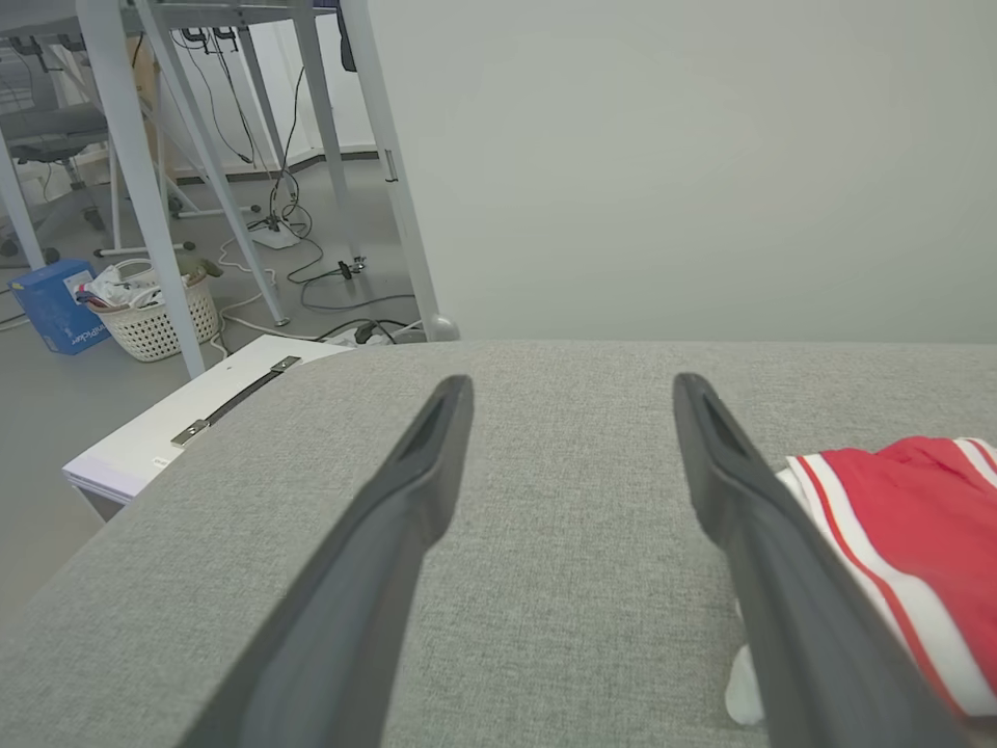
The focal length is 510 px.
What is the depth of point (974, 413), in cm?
25.8
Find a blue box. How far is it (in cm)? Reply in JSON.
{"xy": [65, 323], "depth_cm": 117.5}
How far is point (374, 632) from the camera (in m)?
0.061
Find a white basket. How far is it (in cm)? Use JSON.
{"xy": [139, 328], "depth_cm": 109.5}
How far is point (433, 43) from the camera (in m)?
0.484
